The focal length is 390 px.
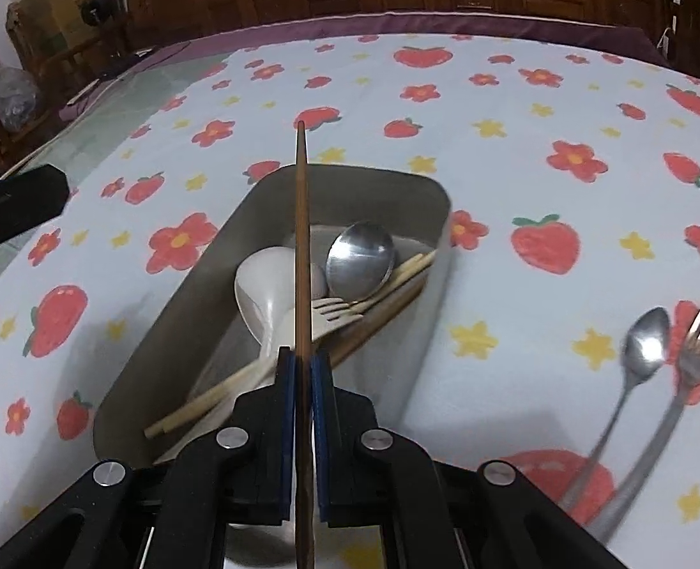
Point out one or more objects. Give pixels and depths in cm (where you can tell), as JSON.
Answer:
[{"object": "strawberry-and-flower cloth", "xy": [529, 141], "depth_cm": 30.4}, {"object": "white plastic fork", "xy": [334, 317], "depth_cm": 20.3}, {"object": "dark wooden chopstick", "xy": [303, 281], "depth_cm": 14.2}, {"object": "white plastic spoon", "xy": [264, 294], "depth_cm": 21.4}, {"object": "metal tray", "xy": [398, 357], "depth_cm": 20.7}, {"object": "small steel spoon", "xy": [644, 339]}]

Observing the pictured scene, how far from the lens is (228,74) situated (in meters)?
0.549

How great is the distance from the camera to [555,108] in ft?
1.088

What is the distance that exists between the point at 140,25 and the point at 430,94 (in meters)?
1.747

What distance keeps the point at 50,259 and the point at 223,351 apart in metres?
0.272

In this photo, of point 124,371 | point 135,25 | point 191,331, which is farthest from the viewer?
point 135,25

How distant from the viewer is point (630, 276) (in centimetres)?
20.8

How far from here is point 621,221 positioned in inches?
9.22

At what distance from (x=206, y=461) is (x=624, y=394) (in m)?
0.203

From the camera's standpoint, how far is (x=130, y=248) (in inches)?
12.29

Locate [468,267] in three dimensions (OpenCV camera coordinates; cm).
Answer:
(7.4, -1.0, 23.7)

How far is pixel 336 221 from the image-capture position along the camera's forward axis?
0.882 ft

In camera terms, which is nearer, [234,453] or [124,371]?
[234,453]

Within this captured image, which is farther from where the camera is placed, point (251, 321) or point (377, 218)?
point (377, 218)

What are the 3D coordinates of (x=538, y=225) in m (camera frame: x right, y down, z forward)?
(0.131, -0.038, 0.247)

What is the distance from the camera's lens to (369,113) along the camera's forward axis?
37.5 cm

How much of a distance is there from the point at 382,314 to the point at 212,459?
0.160 meters

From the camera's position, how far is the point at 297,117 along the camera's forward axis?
398 millimetres
